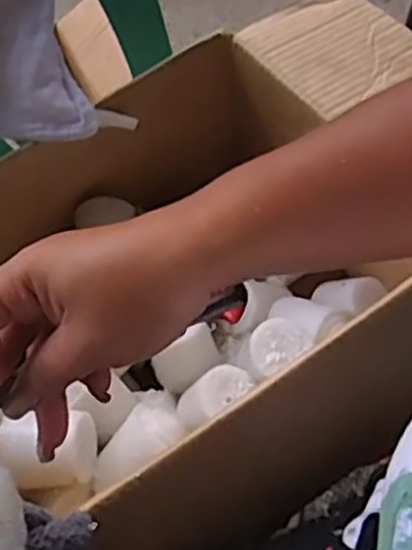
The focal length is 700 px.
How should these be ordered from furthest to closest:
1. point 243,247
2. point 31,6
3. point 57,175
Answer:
point 57,175
point 31,6
point 243,247

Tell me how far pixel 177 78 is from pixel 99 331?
1.284ft

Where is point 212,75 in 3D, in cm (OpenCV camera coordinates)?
(0.6, -18.2, 62.5)

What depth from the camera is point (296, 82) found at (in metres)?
0.58

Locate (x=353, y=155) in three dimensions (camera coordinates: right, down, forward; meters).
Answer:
(0.065, -0.053, 0.310)

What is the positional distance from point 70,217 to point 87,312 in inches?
16.56

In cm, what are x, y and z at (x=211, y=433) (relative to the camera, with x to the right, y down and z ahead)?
(0.2, 9.8, 46.4)

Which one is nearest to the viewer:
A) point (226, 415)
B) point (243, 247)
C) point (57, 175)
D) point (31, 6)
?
point (243, 247)

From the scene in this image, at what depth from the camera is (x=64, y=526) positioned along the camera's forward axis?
39.2 cm

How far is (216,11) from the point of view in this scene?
1.47m

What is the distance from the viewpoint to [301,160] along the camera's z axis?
31.3cm

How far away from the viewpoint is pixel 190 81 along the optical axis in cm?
62.2

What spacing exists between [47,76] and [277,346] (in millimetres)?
283

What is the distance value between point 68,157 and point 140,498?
1.004 feet

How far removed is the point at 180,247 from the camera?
289 mm

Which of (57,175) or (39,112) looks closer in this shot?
(39,112)

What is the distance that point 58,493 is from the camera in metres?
0.53

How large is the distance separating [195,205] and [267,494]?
0.29 m

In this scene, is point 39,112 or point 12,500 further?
point 39,112

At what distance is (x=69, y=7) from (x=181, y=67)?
655 millimetres

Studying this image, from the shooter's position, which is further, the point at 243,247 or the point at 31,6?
the point at 31,6

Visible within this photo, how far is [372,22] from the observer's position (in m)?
0.61

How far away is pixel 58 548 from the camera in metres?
0.38
